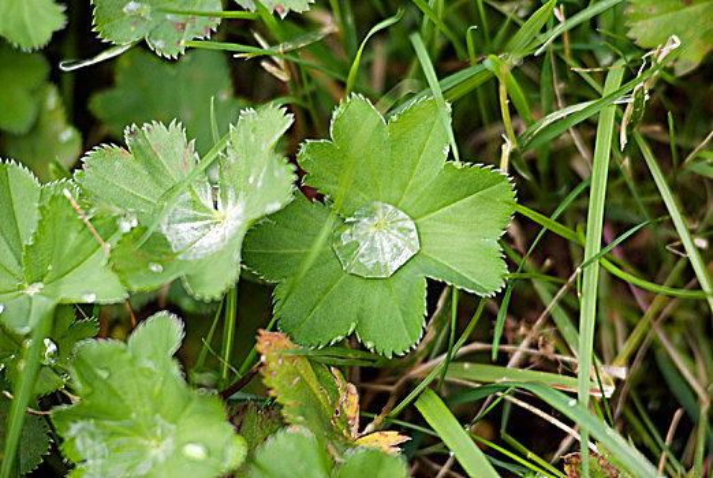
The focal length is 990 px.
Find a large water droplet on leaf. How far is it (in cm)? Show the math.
Position in the image: (376, 241)
Edges: (336, 254), (415, 227)
Size in pixels = √((415 − 336)² + (254 − 227)²) = 83 px
True size ≈ 1.6 cm
Distance from the camera = focal length × true size / size in pixels = 990 × 1.6 / 83 = 19.1 cm
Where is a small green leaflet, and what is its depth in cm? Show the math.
Position in the image: (410, 197)
Edges: (282, 320), (454, 164)
Size in pixels = √((454 − 282)² + (320 − 164)²) = 232 px
True size ≈ 4.3 cm
Distance from the camera = focal length × true size / size in pixels = 990 × 4.3 / 232 = 18.3 cm
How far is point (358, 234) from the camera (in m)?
0.185
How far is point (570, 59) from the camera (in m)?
0.212
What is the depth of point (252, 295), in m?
0.215
